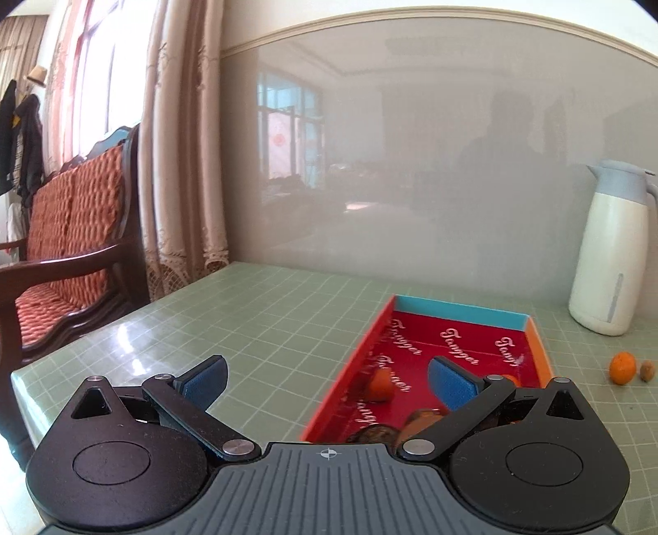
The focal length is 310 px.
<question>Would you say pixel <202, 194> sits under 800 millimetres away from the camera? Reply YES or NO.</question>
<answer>YES</answer>
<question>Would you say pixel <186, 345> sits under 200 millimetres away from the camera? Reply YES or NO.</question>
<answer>NO</answer>
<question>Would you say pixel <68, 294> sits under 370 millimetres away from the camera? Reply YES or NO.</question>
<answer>NO</answer>
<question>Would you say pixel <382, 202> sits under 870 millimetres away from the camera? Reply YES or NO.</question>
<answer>YES</answer>
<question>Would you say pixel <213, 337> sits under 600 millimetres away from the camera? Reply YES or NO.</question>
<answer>YES</answer>
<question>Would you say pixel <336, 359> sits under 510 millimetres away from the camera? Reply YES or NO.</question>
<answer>YES</answer>
